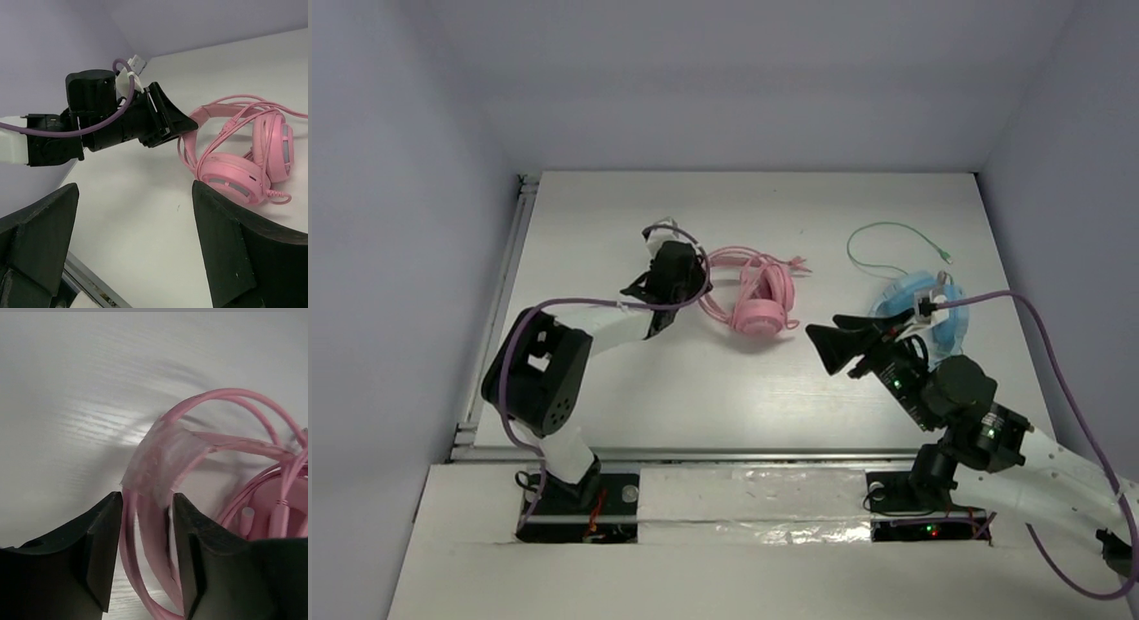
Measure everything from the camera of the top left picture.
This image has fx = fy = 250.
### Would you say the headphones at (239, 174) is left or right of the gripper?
right

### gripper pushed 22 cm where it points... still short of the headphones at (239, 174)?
No.

